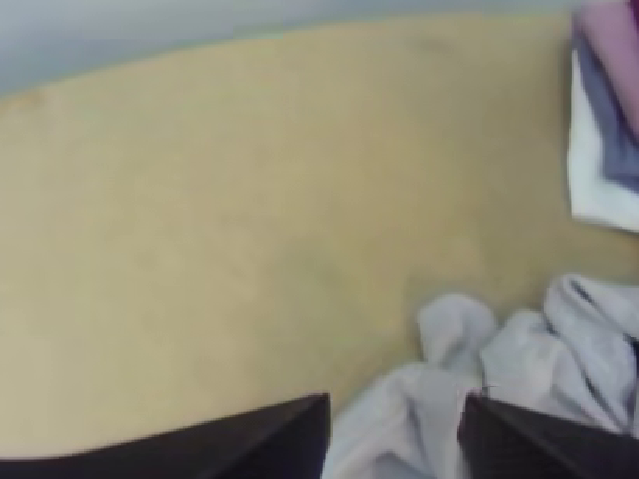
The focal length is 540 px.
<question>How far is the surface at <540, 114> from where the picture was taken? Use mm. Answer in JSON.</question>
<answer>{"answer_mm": 384}</answer>
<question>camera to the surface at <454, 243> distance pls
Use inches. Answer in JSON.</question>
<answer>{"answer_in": 12.2}</answer>
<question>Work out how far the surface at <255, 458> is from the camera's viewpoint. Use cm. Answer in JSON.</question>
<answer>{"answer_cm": 6.6}</answer>
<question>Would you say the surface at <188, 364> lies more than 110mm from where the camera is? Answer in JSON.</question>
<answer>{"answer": true}</answer>
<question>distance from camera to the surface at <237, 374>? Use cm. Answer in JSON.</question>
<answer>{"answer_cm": 25.3}</answer>
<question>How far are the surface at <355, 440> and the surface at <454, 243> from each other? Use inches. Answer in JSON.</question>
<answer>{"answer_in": 5.4}</answer>
